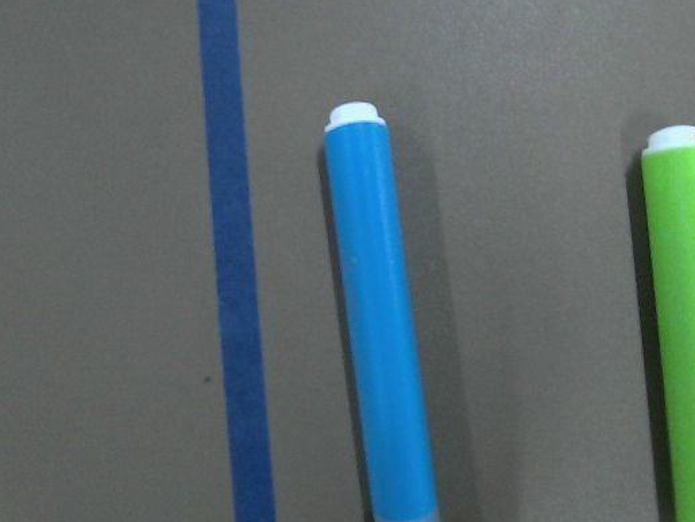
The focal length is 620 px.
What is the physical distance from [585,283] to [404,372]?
0.05 meters

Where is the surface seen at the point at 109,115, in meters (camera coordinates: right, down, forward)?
(-0.061, -0.038, 0.161)

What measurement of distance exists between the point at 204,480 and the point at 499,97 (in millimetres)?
123

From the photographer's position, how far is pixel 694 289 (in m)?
0.14

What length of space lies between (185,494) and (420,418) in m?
0.06

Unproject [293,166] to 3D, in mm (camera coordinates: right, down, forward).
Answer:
(-14, -24, 160)

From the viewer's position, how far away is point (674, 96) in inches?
6.25

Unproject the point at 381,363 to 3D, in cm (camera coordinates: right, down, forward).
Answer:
(0.8, 2.4, 14.4)

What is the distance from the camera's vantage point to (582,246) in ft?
0.52

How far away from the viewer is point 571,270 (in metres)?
0.16

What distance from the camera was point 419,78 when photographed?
16.0cm

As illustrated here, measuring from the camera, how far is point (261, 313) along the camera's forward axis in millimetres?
159

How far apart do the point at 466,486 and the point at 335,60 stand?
0.11 metres

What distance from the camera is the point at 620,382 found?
6.13 inches

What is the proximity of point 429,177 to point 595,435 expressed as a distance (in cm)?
7.7

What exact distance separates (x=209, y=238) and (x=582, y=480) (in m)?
0.11

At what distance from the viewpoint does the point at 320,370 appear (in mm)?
158

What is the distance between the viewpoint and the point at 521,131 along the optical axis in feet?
0.52
